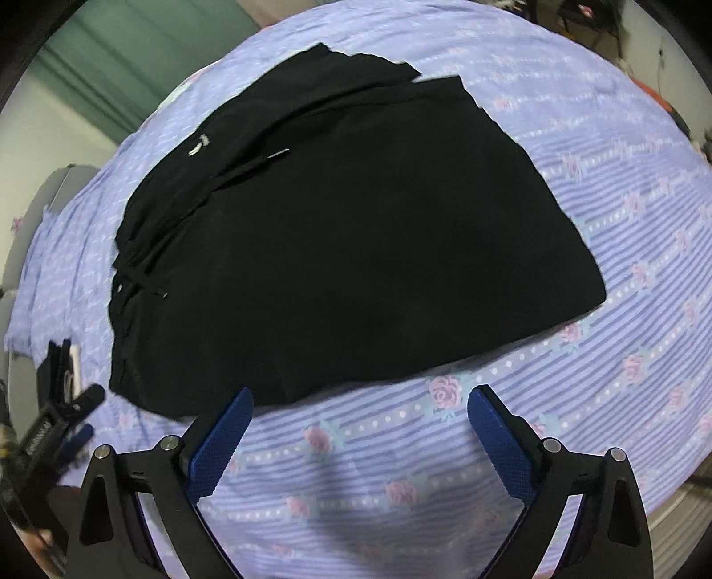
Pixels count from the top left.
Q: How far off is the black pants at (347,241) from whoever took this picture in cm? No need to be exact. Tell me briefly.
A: Close to 17 cm.
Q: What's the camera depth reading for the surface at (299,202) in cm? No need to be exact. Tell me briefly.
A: About 20 cm.
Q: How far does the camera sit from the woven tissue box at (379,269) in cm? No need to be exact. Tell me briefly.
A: I can't see the woven tissue box here.
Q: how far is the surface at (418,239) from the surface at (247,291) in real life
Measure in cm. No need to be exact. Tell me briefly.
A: Roughly 12 cm.
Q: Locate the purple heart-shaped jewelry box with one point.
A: I can't spot any purple heart-shaped jewelry box.
